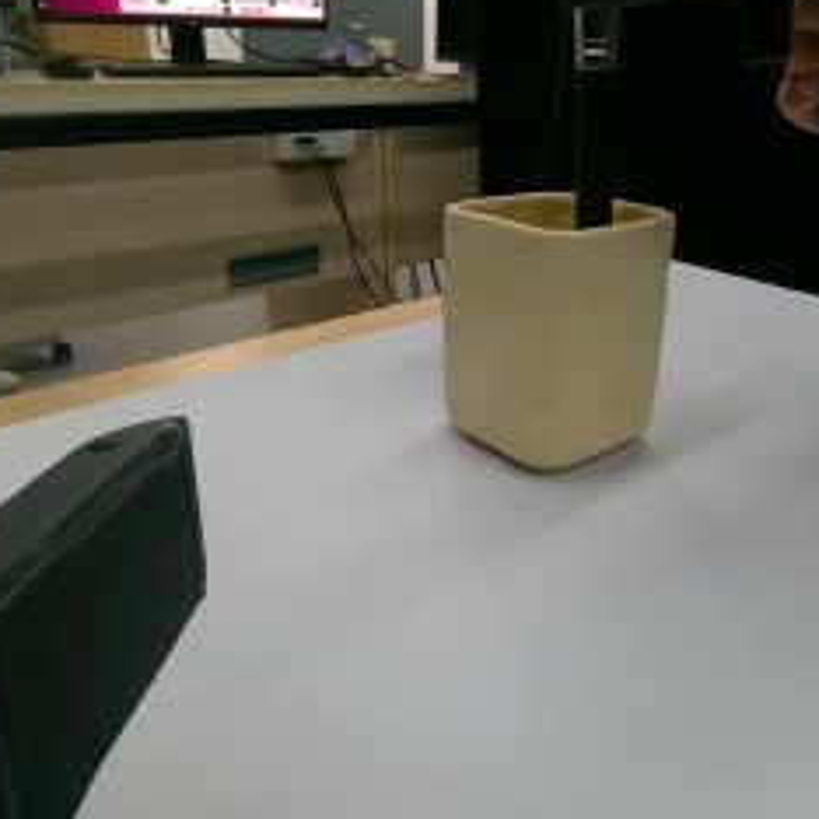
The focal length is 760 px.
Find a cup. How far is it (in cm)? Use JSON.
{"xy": [558, 288], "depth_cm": 29.9}
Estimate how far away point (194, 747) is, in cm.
20.3
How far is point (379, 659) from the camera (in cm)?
23.5
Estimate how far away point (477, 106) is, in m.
1.416
